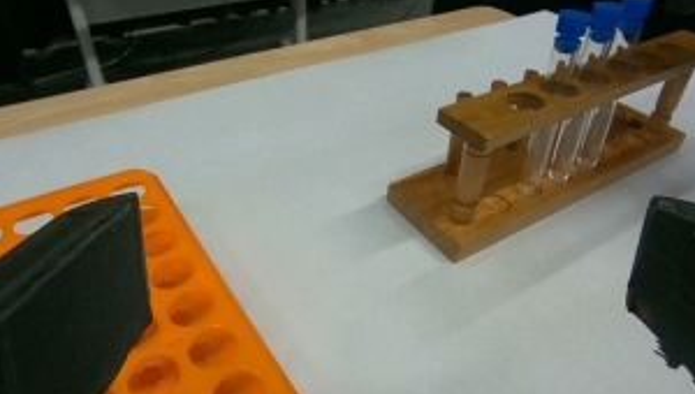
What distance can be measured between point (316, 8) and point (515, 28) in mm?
2003

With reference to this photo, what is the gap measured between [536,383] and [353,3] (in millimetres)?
2538

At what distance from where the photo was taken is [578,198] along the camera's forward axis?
34.1 cm

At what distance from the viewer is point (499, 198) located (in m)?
0.321

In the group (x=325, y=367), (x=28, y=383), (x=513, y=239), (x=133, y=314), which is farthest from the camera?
(x=513, y=239)

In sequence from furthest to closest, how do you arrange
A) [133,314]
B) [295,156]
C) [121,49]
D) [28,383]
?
[121,49], [295,156], [133,314], [28,383]

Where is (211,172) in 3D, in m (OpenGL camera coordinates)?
(-0.096, 0.017, -0.356)

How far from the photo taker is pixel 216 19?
226.4 centimetres

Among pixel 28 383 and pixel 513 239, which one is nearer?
pixel 28 383

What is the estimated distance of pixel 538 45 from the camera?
56.0cm

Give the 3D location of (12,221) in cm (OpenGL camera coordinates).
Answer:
(-16.1, -1.2, -23.9)

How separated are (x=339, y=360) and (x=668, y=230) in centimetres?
18.7

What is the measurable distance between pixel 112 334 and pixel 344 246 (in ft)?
0.750

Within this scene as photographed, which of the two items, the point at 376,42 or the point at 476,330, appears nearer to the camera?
the point at 476,330

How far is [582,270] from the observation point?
29.4 cm

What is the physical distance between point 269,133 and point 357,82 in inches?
4.67

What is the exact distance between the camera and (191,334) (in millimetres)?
192

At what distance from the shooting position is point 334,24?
2313mm

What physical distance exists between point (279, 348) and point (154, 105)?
27.0cm

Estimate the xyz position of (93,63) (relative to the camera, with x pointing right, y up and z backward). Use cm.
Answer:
(-82.1, 43.1, -160.8)

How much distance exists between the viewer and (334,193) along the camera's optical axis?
0.342 metres

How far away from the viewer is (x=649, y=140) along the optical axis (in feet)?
1.256
